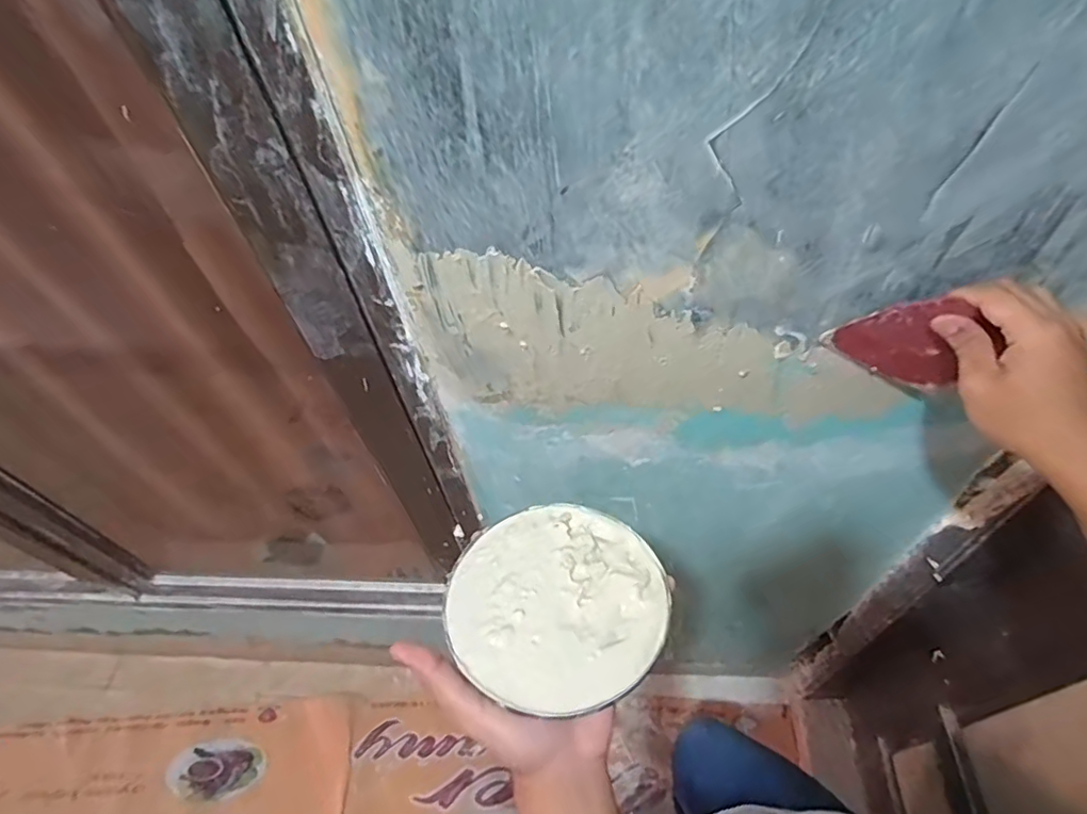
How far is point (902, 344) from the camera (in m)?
0.473
